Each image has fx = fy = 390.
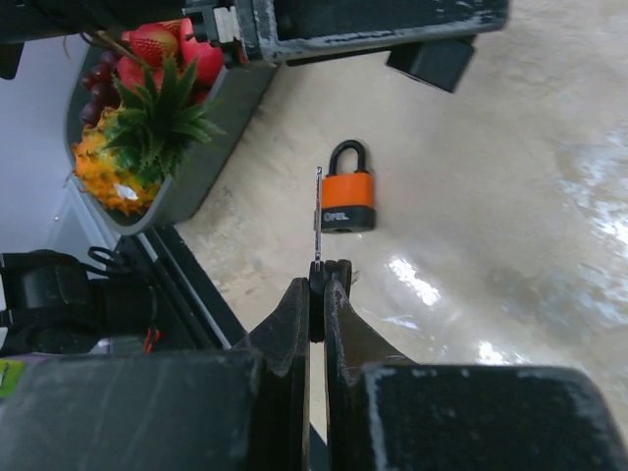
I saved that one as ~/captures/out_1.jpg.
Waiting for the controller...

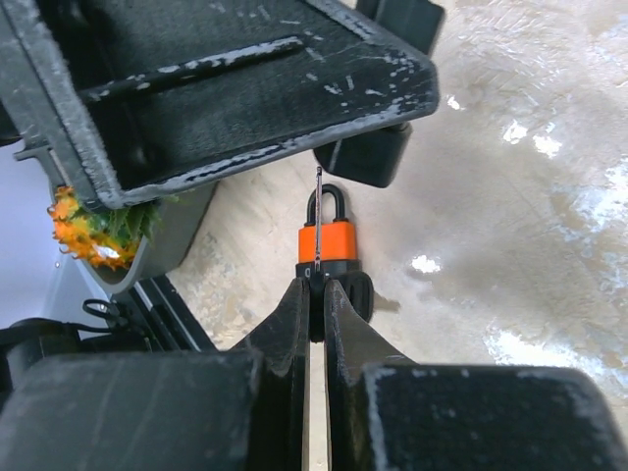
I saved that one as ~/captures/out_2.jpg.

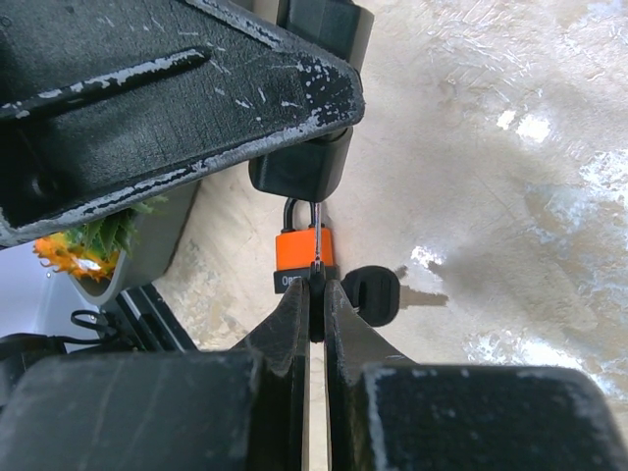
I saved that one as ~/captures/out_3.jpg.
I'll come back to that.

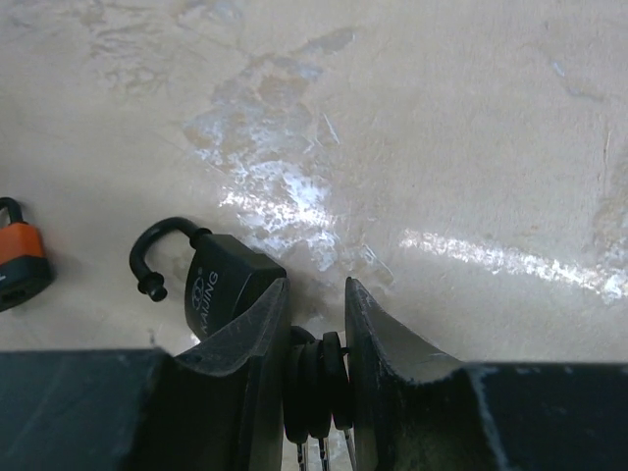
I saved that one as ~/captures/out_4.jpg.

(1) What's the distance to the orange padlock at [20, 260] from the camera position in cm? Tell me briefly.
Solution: Roughly 22.8 cm from the viewpoint.
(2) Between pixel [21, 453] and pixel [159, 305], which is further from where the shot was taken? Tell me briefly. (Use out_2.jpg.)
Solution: That's pixel [159, 305].
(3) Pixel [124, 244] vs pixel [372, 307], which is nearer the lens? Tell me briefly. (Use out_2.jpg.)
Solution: Looks like pixel [372, 307].
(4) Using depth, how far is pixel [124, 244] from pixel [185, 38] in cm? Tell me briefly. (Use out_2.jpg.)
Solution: Approximately 29.4 cm.
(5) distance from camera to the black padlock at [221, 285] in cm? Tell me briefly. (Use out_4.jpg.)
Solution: 17.2 cm or so.
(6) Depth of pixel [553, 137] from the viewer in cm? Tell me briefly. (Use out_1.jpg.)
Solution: Estimated at 22.8 cm.
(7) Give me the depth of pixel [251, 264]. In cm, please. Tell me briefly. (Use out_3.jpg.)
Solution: Roughly 31.6 cm.
